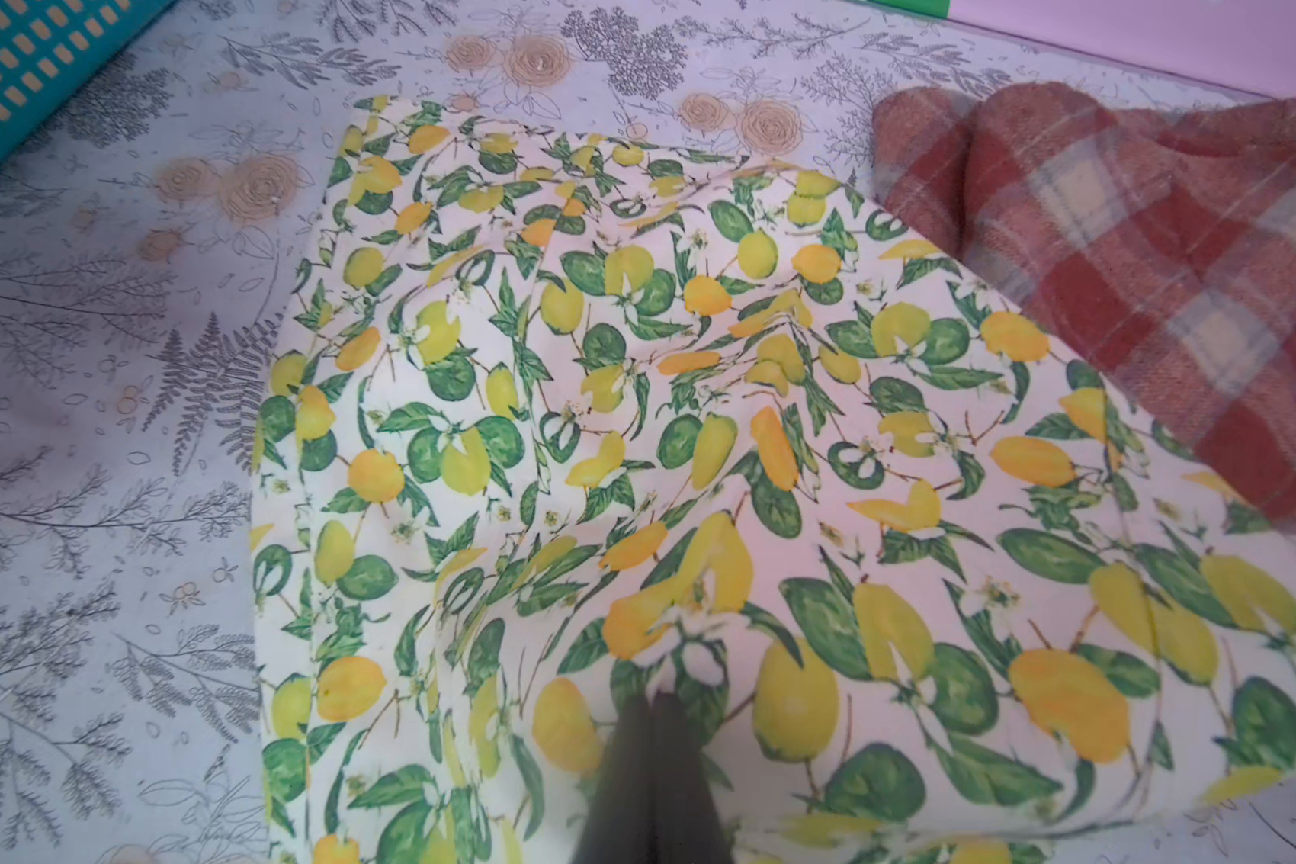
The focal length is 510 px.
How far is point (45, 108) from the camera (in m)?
0.281
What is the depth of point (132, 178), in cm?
28.0
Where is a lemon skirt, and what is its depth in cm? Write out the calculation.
Position in the image: (664, 435)
Edge pixels: (255, 500), (1240, 500)
Size in pixels = 1240 - 255 = 985 px
Physical size ~ 35.4 cm
Distance = focal length * physical size / size in pixels = 510 * 35.4 / 985 = 18.3 cm
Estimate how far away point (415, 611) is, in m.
0.198
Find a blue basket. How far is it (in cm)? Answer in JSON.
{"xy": [49, 53], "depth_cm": 27.0}
